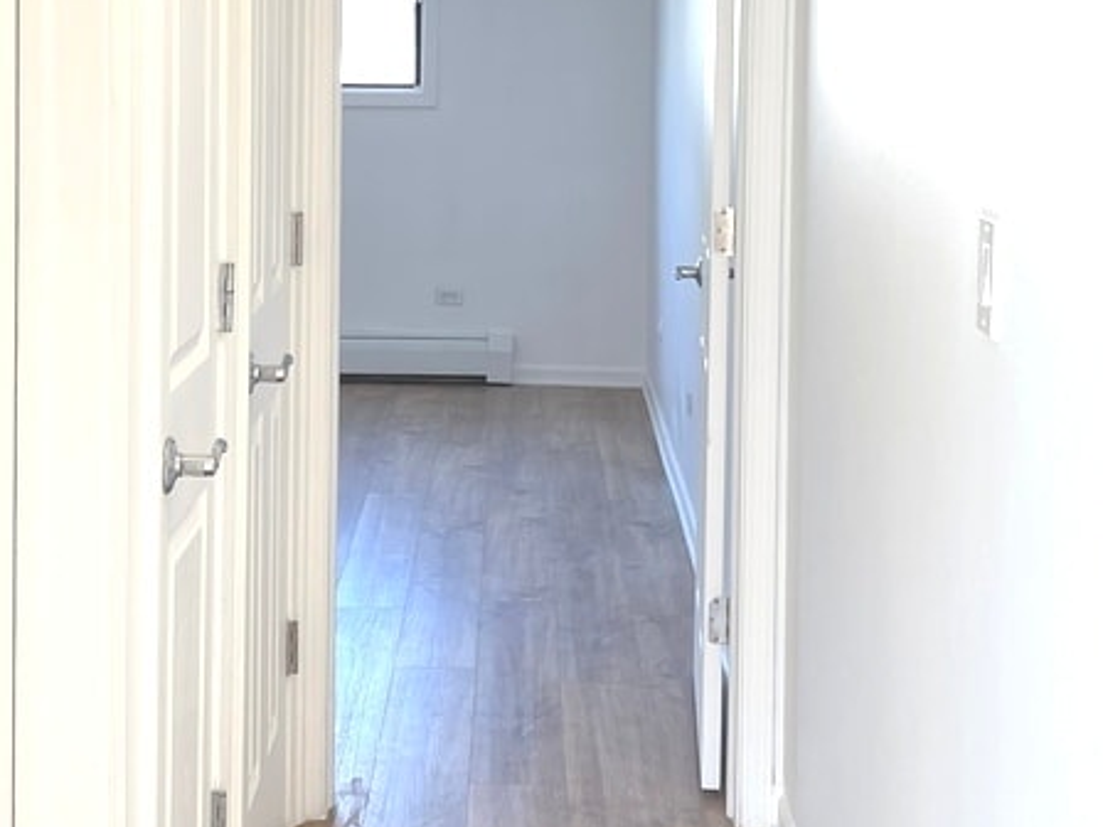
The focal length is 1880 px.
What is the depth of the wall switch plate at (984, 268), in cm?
184.6
